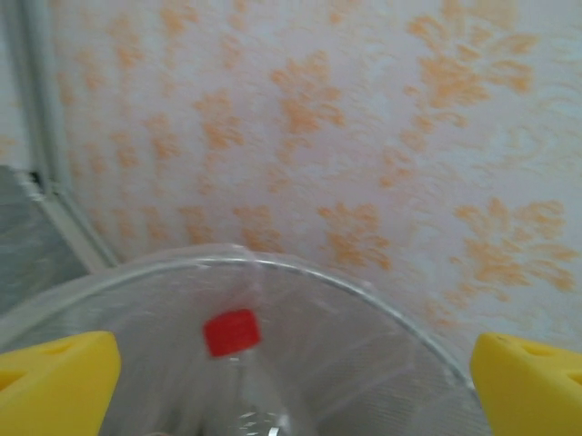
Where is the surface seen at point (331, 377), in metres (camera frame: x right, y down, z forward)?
(0.025, 0.110, 0.240)

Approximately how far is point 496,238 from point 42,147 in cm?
61.4

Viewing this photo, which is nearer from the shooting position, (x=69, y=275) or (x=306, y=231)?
(x=306, y=231)

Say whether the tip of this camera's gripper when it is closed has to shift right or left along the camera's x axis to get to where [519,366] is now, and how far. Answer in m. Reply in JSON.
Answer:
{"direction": "right", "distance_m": 0.048}

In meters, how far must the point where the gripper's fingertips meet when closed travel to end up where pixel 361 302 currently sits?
0.123

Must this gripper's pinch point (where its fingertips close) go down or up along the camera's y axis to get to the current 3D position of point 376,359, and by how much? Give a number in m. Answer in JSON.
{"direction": "down", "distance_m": 0.053}

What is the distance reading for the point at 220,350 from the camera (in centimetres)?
20.9

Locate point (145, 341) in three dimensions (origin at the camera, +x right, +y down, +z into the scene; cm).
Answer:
(-8.5, 7.2, 20.0)

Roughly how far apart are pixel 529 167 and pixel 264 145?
0.539ft

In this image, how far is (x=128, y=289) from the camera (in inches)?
6.66

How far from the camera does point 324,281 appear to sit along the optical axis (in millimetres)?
209

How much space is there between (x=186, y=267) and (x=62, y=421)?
0.113 m

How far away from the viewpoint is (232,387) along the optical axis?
223 millimetres

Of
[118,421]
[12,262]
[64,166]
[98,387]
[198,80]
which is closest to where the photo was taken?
[98,387]

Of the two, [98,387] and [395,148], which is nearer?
[98,387]

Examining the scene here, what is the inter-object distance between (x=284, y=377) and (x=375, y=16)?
0.750 ft

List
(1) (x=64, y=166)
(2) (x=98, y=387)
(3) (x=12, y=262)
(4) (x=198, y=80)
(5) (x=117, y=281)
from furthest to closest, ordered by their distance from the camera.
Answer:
(1) (x=64, y=166)
(3) (x=12, y=262)
(4) (x=198, y=80)
(5) (x=117, y=281)
(2) (x=98, y=387)

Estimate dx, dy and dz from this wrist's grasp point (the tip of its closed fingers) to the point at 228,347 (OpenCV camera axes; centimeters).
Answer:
(-3.9, 4.3, 11.5)

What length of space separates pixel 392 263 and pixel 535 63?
0.415ft

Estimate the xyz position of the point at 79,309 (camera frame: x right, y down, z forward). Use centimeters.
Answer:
(-9.4, 4.1, 15.4)

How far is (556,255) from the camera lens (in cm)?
16.0

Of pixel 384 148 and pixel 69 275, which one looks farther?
pixel 69 275

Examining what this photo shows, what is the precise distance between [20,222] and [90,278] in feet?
1.395

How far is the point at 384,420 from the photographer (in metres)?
0.230

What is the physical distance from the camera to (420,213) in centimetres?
19.7

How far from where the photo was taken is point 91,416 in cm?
8.2

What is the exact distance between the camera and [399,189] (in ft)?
0.655
